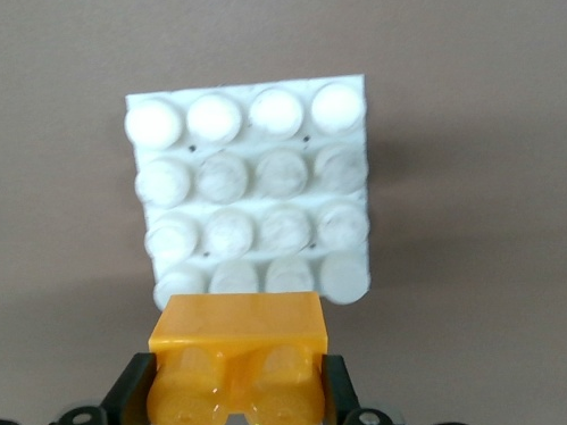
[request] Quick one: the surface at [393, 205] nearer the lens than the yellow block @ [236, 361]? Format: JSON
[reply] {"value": false}
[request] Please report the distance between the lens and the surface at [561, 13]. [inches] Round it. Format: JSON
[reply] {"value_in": 9}
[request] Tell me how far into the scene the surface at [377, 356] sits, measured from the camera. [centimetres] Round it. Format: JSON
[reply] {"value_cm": 30}
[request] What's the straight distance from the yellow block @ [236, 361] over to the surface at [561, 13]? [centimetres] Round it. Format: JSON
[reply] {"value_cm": 24}
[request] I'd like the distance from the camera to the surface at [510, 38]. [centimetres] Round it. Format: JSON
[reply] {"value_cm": 24}
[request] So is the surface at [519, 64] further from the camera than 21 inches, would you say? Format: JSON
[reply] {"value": false}
